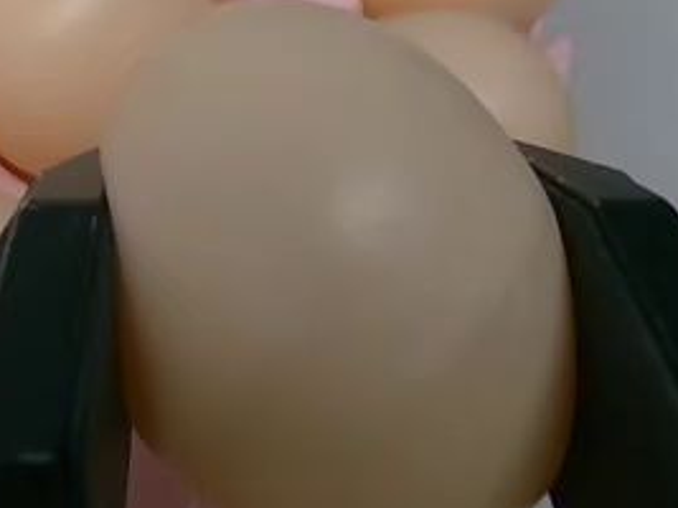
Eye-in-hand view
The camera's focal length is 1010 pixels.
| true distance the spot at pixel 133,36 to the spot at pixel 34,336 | 6.6 centimeters |
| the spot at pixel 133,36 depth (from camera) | 12.4 centimeters |
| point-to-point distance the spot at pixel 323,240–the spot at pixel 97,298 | 1.7 centimeters |
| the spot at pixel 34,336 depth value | 6.7 centimeters |
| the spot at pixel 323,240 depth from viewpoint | 7.2 centimeters |
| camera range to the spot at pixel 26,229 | 7.8 centimeters |
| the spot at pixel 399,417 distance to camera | 7.4 centimeters |
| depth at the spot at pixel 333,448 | 7.4 centimeters |
